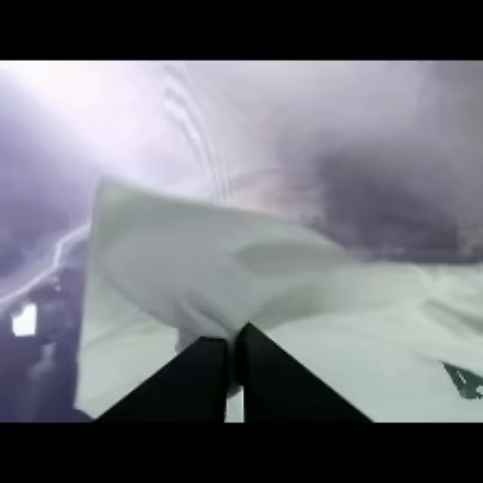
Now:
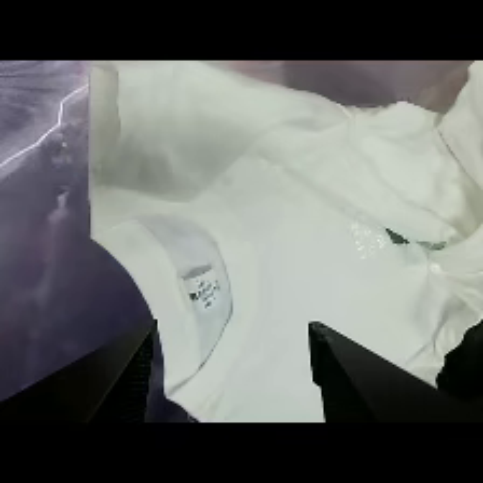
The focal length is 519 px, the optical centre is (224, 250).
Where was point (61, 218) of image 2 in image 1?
[47, 375]
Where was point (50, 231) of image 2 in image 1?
[32, 391]
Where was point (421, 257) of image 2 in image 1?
out of view
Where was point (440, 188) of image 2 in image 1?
out of view
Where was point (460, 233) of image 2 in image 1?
out of view
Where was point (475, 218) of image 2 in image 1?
out of view
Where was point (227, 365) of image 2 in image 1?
out of view
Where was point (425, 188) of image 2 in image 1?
out of view
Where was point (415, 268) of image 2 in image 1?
out of view
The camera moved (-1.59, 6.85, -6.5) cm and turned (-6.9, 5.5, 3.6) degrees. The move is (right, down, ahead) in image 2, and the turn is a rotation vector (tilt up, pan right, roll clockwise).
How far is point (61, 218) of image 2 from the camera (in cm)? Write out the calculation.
Match in image 1: (47, 375)
Lens distortion: small
With the camera's turn undone = (47, 375) rotated by (6.9, -5.5, -3.6) degrees = (1, 326)
Shift in y = 326 - 218 = 108 px
Pixels from centre = 326 - 250 = 76 px
Depth = (focal length * move down - pixels from centre * move ahead) / shift = (519 * 6.85 - 76 * (-6.5)) / 108 = (3555.15 - (-494)) / 108 = 4049.15 / 108 = 37.5 cm
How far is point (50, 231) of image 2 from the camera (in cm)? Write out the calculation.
Match in image 1: (32, 391)
Lens distortion: small
With the camera's turn undone = (32, 391) rotated by (6.9, -5.5, -3.6) degrees = (-13, 343)
Shift in y = 343 - 231 = 112 px
Pixels from centre = 343 - 250 = 93 px
Depth = (focal length * move down - pixels from centre * move ahead) / shift = (519 * 6.85 - 93 * (-6.5)) / 112 = (3555.15 - (-604.5)) / 112 = 4159.65 / 112 = 37.1 cm
